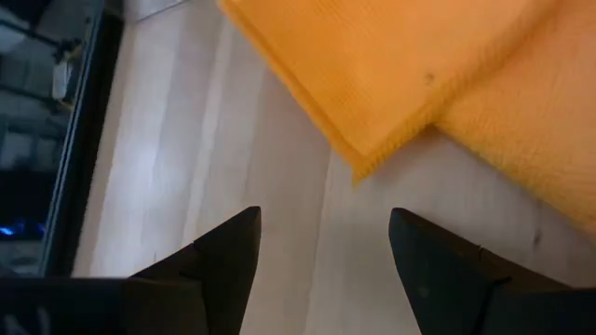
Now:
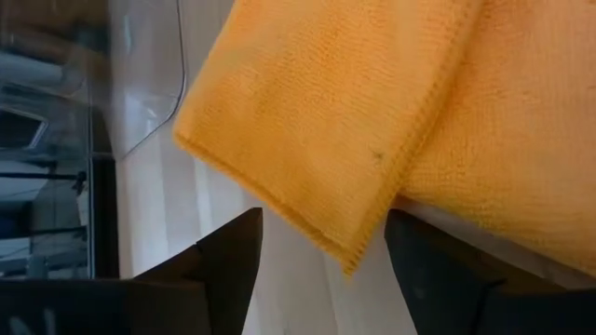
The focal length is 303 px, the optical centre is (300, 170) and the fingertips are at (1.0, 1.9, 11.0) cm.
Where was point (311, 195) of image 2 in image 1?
[343, 101]
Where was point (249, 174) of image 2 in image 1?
[286, 60]
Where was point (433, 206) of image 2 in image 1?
[459, 142]
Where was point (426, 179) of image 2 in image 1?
[466, 115]
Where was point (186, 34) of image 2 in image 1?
out of view
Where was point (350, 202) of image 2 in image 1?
[382, 115]
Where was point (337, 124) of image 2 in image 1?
[400, 34]
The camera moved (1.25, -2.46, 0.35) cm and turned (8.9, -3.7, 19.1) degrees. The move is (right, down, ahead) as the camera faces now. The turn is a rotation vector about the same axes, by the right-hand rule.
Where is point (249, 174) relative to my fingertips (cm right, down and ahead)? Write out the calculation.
Match in image 1: (286, 60)
Lens distortion: small
Corrected for the turn = (286, 60) rotated by (-8.9, 3.7, -19.1) degrees = (279, 117)
Parallax in y = 117 − 174 = -57 px
Pixels from centre = 117 − 170 = -53 px
Depth = (focal length × move down − pixels from centre × move ahead) ÷ parallax = (303 × (-2.46) − (-53) × 0.35) ÷ (-57) = (-745.38 − (-18.55)) ÷ (-57) = -726.83 ÷ (-57) = 12.8 cm
Right of the camera = (x − centre x) × depth ÷ focal length = (249 − 300) × 12.8 ÷ 303 = -2.2 cm
Down from the camera = (y − centre y) × depth ÷ focal length = (174 − 170) × 12.8 ÷ 303 = 0.2 cm
From the fingertips = (right, down, depth) − fingertips = (-2.2, 0.2, 12.8) − (1.0, 1.9, 11.0) = (-3.2, -1.7, 1.8) cm
If I closed now, would that point be between the fingertips? no
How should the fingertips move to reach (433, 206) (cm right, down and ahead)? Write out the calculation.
Match in image 1: (459, 142)
Lens distortion: small
Corrected for the turn = (459, 142) rotated by (-8.9, 3.7, -19.1) degrees = (471, 133)
Parallax in y = 133 − 206 = -73 px
Pixels from centre = 133 − 170 = -37 px
Depth = (focal length × move down − pixels from centre × move ahead) ÷ parallax = (303 × (-2.46) − (-37) × 0.35) ÷ (-73) = (-745.38 − (-12.95)) ÷ (-73) = -732.43 ÷ (-73) = 10.0 cm
Right of the camera = (x − centre x) × depth ÷ focal length = (433 − 300) × 10.0 ÷ 303 = 4.4 cm
Down from the camera = (y − centre y) × depth ÷ focal length = (206 − 170) × 10.0 ÷ 303 = 1.2 cm
From the fingertips = (right, down, depth) − fingertips = (4.4, 1.2, 10.0) − (1.0, 1.9, 11.0) = (3.4, -0.7, -1.0) cm
If I closed now, would that point be between the fingertips? maybe
